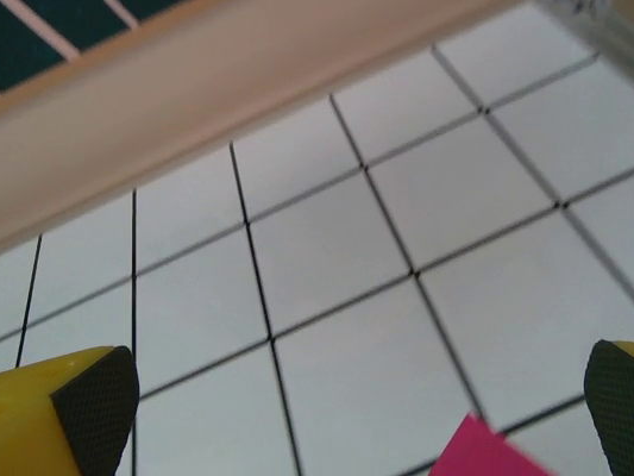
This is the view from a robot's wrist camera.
Quick one: lateral offset from the jaws to the pink sheet at (482,456) in cm? Just the number. Use signs: + is right.
6.2
What's the distance to the pink sheet at (482,456) from the camera position in cm? Just the number.
22.7
